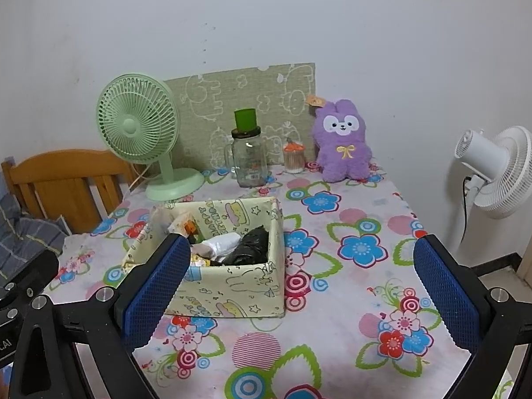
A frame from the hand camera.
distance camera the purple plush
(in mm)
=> 657
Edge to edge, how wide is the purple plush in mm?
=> 117
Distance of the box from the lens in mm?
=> 274
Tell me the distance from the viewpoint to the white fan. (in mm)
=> 599
